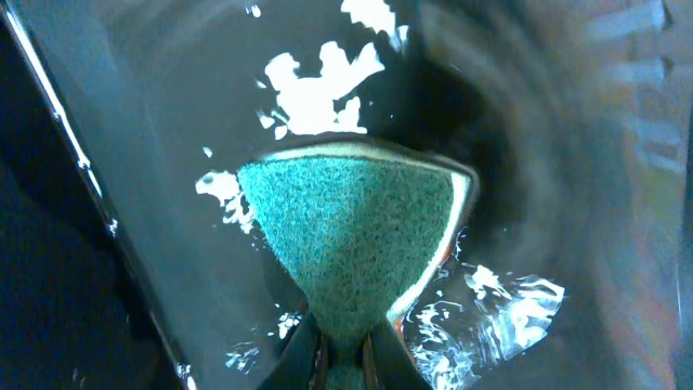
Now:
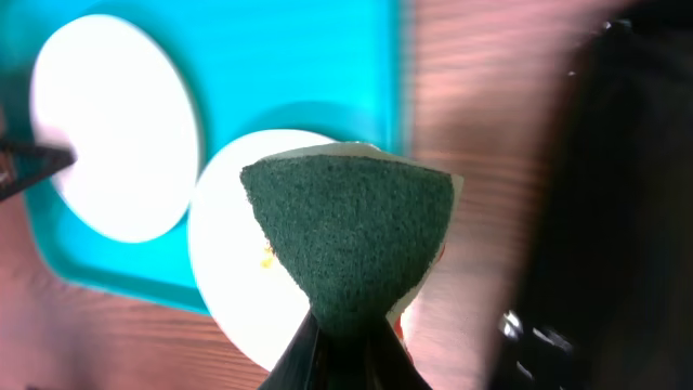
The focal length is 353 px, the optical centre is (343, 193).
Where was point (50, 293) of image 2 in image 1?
out of view
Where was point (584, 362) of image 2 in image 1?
out of view
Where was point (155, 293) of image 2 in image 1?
out of view
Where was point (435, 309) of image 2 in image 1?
out of view
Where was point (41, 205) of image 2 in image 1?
out of view
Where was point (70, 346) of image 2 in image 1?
out of view
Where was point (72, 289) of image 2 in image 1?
out of view
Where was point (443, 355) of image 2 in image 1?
out of view
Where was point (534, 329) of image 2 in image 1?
out of view
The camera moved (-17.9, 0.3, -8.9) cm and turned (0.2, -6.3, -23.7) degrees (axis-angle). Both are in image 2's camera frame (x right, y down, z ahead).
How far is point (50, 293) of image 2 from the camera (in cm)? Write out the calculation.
Match in image 1: out of view, so can't triangulate
Depth: about 43.7 cm
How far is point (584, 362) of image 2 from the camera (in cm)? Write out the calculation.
Match in image 1: out of view, so can't triangulate
Depth: about 22.7 cm
